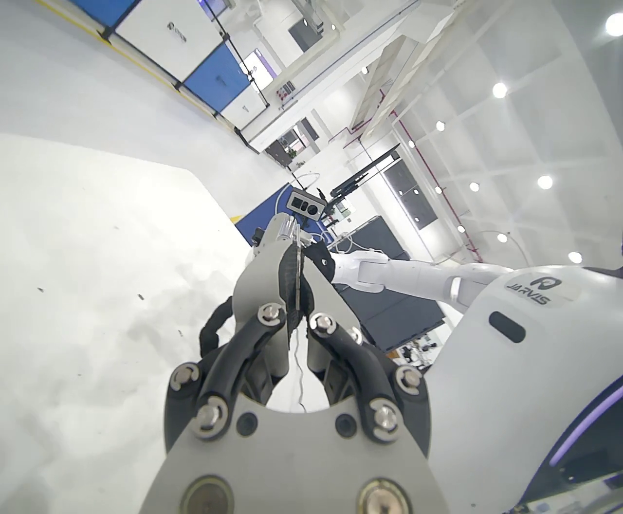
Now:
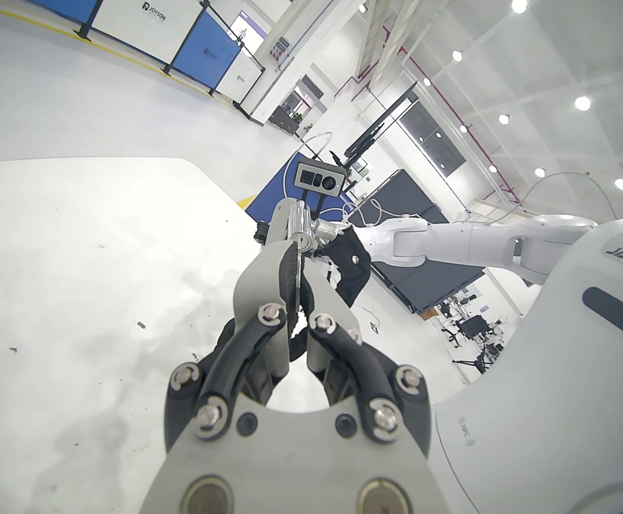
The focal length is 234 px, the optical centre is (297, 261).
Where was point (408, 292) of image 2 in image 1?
[374, 332]
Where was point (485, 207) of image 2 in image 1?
[451, 262]
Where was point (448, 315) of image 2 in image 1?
[410, 360]
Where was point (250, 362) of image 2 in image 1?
on the gripper
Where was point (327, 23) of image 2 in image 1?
[332, 78]
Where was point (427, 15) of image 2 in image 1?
[418, 88]
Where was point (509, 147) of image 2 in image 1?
[476, 211]
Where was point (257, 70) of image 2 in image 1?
[262, 105]
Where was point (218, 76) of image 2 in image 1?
[225, 102]
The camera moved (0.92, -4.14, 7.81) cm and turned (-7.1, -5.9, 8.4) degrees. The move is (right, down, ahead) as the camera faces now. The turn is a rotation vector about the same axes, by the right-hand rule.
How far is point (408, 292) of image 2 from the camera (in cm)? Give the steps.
Match in image 1: (374, 332)
Lens distortion: small
Without the rotation = (374, 332) rotated by (7.1, 5.9, -8.4) degrees = (407, 290)
Parallax in y = 290 - 292 = -2 px, too small to triangulate
Estimated depth ≈ 422.9 cm
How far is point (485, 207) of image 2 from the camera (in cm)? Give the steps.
Match in image 1: (451, 262)
Lens distortion: too large to triangulate
Estimated depth ≈ 589.1 cm
